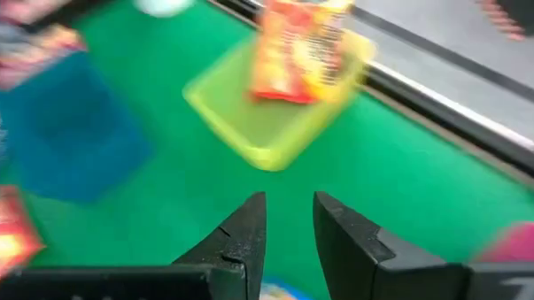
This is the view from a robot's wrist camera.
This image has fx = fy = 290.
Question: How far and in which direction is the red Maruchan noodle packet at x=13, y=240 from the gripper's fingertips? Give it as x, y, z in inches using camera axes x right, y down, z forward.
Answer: (-10.9, 2.6, 7.5)

